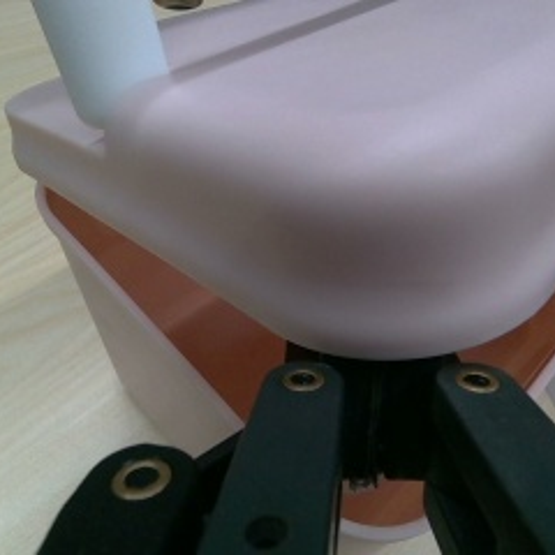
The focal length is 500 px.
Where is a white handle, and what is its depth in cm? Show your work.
Location: (100, 31)
Endpoints: (58, 68), (155, 29)
Apparent span = sqrt((155 - 58)^2 + (68 - 29)^2) = 105 px
Physical span ≈ 1.7 cm
Distance = focal length * physical span / apparent span = 500 * 1.7 / 105 = 8.1 cm
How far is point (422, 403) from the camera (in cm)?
8.3
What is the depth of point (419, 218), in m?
0.065
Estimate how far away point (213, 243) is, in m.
0.081
